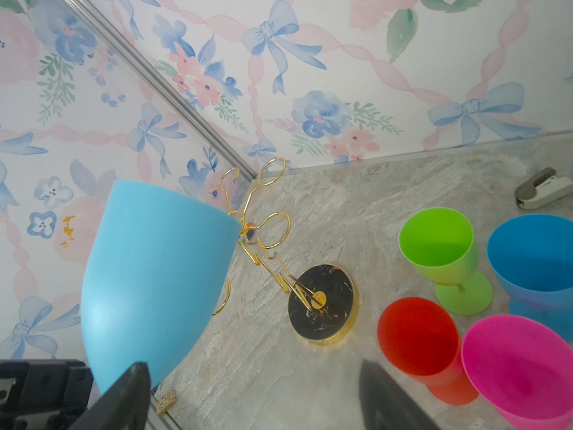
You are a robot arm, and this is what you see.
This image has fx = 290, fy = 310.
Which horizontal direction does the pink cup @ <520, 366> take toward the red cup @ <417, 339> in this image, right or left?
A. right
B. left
B. left

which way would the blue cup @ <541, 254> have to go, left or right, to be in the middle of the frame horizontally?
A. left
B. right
A. left

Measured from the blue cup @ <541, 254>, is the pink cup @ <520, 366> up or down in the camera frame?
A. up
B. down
B. down

